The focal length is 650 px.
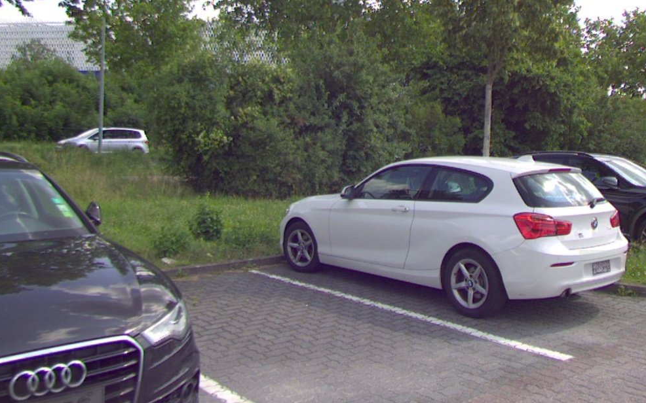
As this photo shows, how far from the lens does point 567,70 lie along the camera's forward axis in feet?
67.0

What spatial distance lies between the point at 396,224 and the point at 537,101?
598 inches

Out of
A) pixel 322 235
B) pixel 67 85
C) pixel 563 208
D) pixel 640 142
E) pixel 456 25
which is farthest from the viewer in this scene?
pixel 67 85

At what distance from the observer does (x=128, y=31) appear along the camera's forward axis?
133ft

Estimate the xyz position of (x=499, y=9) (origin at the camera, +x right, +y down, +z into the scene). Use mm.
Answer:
(2211, -2311, 7894)

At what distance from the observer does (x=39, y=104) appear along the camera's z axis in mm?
49812

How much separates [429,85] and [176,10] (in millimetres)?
23923

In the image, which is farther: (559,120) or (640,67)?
(640,67)

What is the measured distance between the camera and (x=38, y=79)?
52878 mm

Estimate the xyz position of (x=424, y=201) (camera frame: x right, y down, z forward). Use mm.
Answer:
(1018, 5, 6504)

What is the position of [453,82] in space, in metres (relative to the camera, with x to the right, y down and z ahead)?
(4.17, -3.63, 20.32)

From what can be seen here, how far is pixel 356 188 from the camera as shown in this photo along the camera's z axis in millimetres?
7294

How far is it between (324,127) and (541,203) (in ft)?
34.3

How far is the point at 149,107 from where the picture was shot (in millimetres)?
14470

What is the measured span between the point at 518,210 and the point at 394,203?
4.87 ft

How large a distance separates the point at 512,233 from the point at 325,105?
10.4 meters

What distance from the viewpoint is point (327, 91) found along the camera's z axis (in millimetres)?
16530

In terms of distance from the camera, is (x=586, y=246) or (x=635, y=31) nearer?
(x=586, y=246)

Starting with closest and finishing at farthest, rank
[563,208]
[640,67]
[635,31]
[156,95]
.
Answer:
[563,208], [156,95], [640,67], [635,31]

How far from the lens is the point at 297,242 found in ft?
27.2

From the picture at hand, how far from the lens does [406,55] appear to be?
24.5 metres

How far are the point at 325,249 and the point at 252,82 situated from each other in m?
8.18

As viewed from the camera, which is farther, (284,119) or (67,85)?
(67,85)
